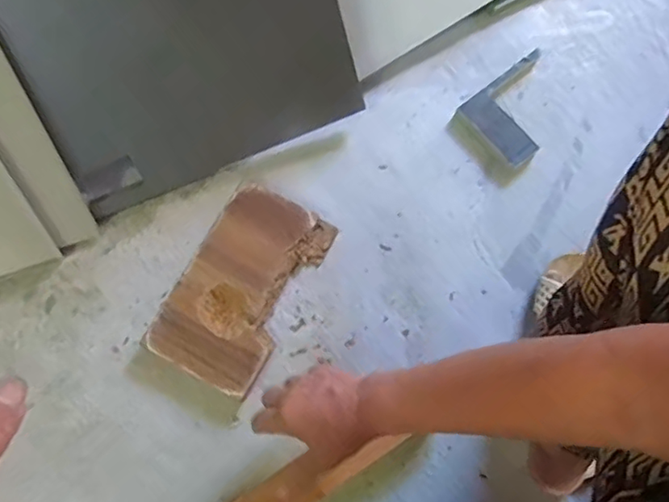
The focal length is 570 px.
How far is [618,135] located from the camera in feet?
2.334

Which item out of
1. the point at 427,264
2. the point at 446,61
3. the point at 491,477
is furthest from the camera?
the point at 446,61

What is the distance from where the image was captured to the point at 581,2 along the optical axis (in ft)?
2.501

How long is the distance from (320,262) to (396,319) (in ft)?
0.347

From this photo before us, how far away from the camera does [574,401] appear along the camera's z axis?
1.047 ft

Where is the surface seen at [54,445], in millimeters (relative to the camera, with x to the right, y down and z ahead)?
(-294, 204, 596)

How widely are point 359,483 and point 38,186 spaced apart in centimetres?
46.1

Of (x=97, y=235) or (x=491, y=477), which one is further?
(x=97, y=235)

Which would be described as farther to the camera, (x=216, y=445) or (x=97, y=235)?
(x=97, y=235)

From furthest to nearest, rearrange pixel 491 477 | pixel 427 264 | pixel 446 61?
pixel 446 61 > pixel 427 264 > pixel 491 477

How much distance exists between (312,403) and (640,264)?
0.858 feet

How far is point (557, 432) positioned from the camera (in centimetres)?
34.3

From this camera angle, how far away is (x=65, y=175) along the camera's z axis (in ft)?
2.025

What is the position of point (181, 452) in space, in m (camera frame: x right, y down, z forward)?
(-0.160, 0.211, 0.597)

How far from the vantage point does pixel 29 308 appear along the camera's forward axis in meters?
0.637

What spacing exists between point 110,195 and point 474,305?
0.433 metres

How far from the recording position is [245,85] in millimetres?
718

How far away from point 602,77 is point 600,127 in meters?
0.069

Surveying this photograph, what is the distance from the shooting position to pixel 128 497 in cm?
58.8

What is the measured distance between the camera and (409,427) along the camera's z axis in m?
0.428

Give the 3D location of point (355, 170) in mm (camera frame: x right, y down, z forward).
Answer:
(25, -96, 688)

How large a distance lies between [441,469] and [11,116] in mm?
561
